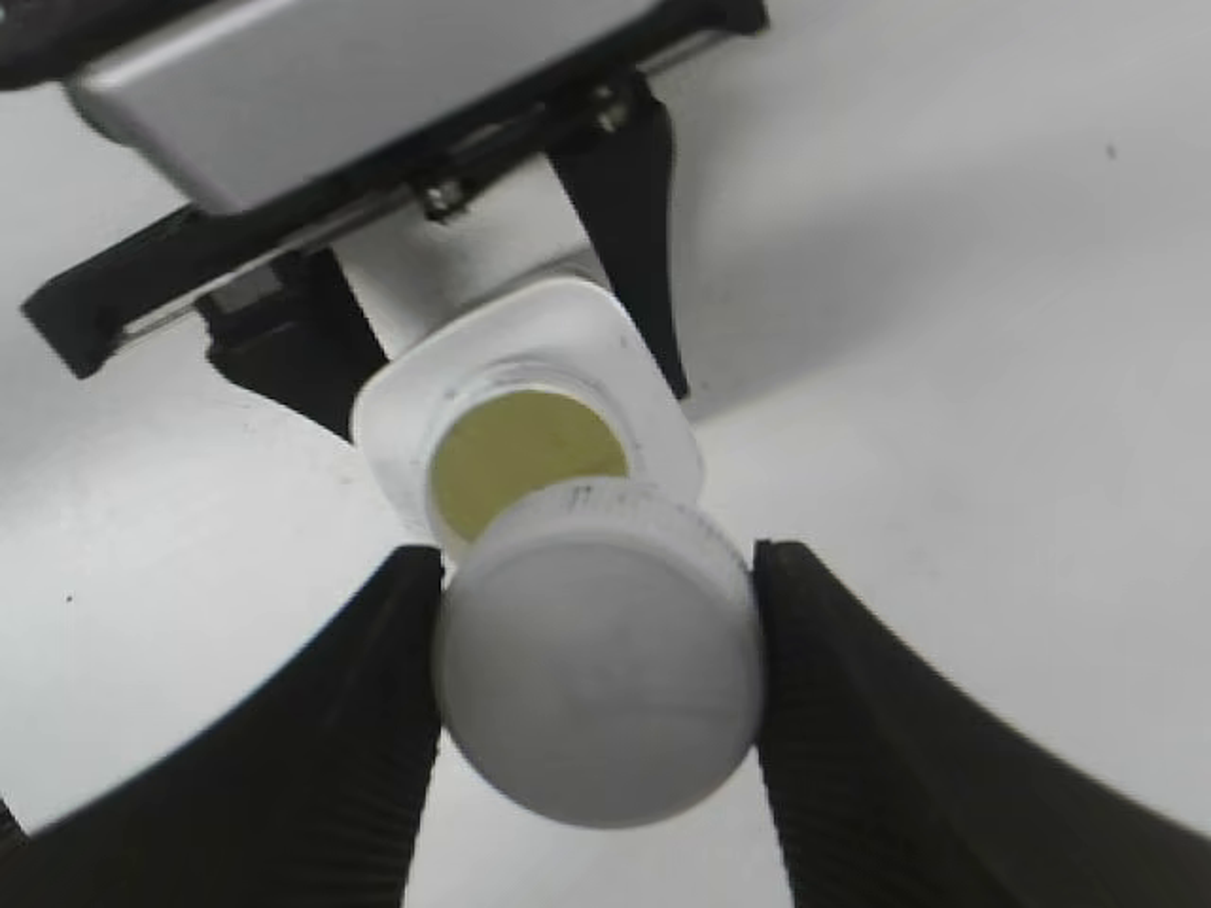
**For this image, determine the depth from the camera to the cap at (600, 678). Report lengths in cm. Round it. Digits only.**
10

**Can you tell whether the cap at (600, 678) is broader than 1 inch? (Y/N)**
Y

